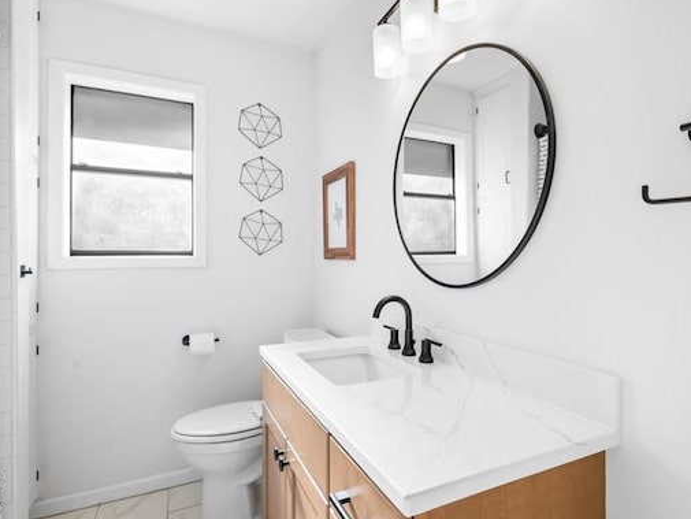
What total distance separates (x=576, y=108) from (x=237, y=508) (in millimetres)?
2120

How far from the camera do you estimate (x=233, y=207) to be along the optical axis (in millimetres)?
2543

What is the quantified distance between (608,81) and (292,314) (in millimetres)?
2114

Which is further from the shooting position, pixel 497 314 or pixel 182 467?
pixel 182 467

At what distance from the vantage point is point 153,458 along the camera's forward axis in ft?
7.85

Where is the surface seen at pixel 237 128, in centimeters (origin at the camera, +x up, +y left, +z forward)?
(77, 63, 255)

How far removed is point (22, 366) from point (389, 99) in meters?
1.90

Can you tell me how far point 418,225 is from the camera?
1599mm

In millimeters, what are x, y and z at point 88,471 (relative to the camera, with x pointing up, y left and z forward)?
(-1102, 1329, 2275)

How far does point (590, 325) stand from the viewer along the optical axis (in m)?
0.96

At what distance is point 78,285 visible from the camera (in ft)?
7.40

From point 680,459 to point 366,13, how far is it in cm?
210

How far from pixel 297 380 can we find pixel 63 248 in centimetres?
165

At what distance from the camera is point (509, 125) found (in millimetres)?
1190

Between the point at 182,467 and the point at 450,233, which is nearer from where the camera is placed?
the point at 450,233

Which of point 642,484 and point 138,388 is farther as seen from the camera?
point 138,388

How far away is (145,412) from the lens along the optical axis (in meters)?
2.37

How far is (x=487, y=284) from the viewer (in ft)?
4.19

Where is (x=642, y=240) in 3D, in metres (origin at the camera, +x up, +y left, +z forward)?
(0.04, -0.62, 0.86)

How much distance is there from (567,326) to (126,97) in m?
2.52

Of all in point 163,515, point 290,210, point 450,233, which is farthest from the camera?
point 290,210

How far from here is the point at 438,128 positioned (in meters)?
1.48

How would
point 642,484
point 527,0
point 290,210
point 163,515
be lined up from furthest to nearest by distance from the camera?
point 290,210 > point 163,515 > point 527,0 > point 642,484
